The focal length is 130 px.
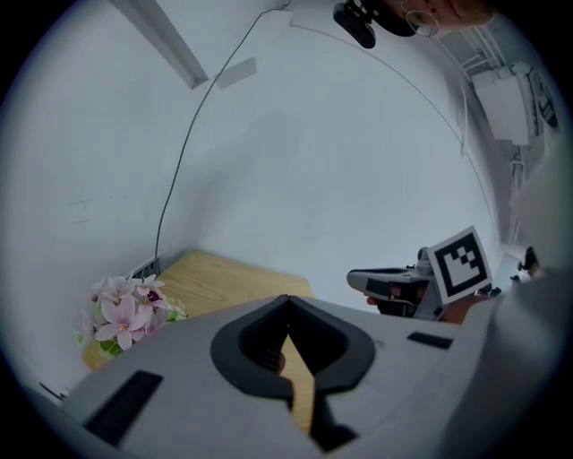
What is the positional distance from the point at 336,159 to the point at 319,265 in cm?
54.4

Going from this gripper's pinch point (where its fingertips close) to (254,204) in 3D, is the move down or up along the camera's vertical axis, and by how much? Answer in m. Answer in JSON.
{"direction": "up", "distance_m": 0.165}

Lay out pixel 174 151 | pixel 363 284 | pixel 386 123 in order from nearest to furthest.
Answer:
pixel 363 284 < pixel 174 151 < pixel 386 123

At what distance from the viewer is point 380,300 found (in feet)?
0.593

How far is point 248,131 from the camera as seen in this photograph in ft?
1.654

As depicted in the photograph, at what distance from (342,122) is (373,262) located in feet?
2.580

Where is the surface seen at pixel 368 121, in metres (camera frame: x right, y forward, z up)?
(0.411, 0.516, 0.549)

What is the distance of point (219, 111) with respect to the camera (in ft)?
1.512

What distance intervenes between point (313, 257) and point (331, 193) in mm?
336

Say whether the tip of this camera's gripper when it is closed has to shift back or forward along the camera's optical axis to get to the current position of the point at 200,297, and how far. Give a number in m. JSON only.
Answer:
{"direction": "forward", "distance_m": 0.259}

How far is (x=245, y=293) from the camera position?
0.468 meters

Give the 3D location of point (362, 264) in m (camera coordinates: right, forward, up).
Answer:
(0.443, 0.728, -0.209)

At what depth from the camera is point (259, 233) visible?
0.633 meters

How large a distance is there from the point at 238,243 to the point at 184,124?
1.942 feet

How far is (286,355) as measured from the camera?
0.288 m

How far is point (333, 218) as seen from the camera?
0.640m

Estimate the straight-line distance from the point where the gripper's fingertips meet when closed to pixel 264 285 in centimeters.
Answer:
49.2

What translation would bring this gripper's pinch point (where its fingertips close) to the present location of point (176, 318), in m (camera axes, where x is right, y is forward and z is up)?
(-0.187, 0.049, -0.091)

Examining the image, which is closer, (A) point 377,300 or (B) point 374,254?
(A) point 377,300

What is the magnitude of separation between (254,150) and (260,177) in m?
0.122

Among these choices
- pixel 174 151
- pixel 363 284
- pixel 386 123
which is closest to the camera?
pixel 363 284

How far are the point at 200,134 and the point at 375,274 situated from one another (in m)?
0.785

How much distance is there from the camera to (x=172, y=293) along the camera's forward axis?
32.5cm

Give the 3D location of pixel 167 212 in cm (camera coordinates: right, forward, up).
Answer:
(-54.7, 49.9, 8.1)

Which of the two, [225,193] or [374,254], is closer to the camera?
[225,193]

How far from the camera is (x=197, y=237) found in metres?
0.612
